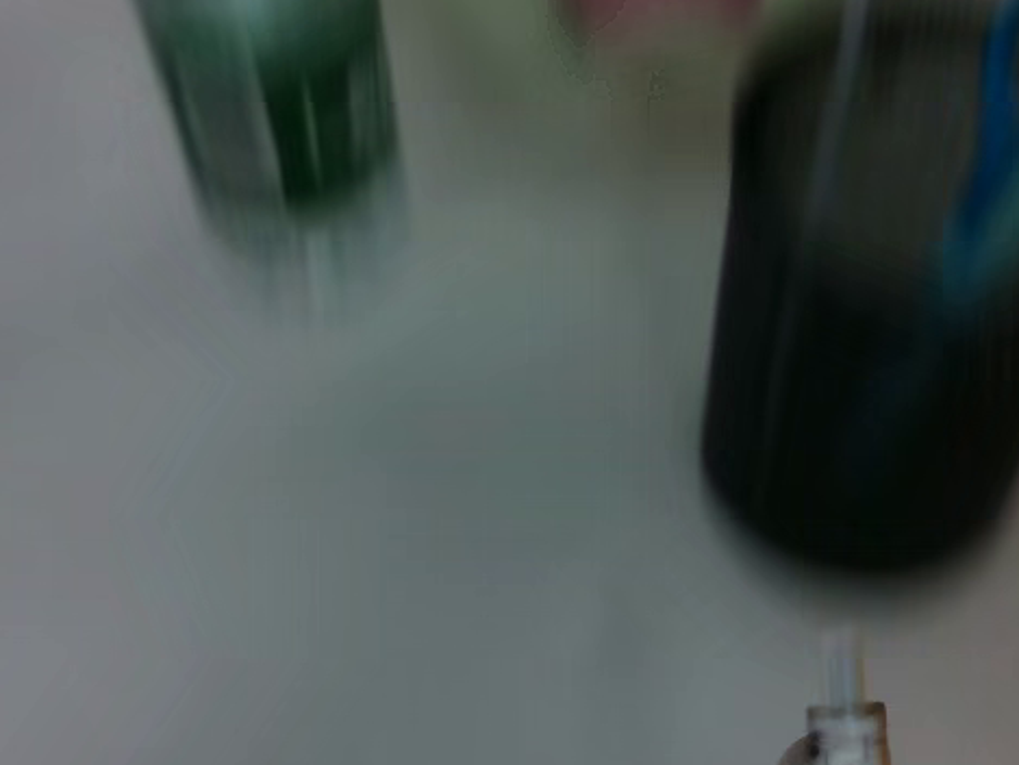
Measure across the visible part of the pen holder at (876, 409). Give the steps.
Actual size ~ 11.7 cm
Edge pixels: (797, 553), (981, 67)
Apparent size = sqrt((981 - 797)**2 + (553 - 67)**2) = 520 px
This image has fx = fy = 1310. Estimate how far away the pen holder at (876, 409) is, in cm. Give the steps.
Distance from the camera = focal length * actual size / apparent size = 1310 * 11.7 / 520 = 29.5 cm
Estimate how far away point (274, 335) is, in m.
0.36
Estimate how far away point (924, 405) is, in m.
0.27
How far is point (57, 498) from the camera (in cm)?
33.7
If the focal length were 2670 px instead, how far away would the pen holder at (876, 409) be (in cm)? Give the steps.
Distance from the camera = focal length * actual size / apparent size = 2670 * 11.7 / 520 = 60.1 cm
